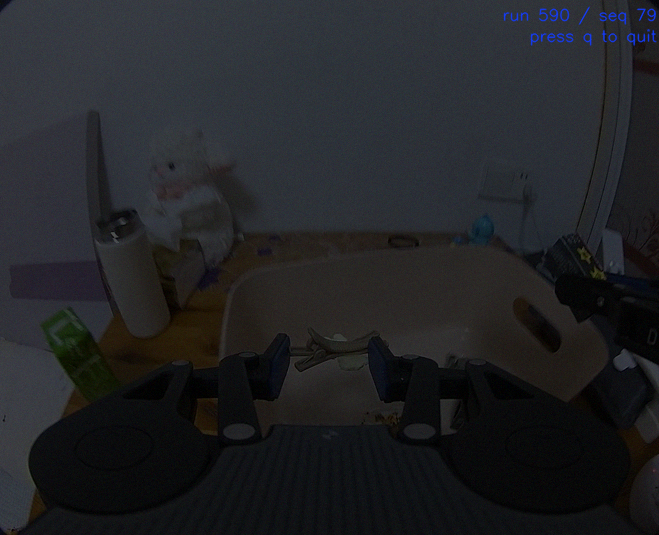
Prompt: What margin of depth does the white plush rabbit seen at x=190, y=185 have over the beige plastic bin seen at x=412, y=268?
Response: 0.119 m

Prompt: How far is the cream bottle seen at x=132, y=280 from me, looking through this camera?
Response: 0.292 m

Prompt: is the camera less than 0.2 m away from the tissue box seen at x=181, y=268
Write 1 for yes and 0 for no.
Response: 0

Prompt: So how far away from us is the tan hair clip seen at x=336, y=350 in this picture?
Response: 0.145 m

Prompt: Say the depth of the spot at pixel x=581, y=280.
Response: 0.123 m

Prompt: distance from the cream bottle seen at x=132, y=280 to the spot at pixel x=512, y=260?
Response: 0.423 m

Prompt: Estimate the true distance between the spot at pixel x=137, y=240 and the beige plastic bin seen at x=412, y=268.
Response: 0.294 m

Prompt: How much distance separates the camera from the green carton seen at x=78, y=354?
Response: 0.182 m

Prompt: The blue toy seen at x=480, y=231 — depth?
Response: 0.553 m

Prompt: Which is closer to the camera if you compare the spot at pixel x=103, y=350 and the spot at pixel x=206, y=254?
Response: the spot at pixel x=103, y=350

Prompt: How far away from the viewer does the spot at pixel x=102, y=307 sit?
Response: 0.503 m

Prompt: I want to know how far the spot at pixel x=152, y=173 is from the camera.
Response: 0.411 m

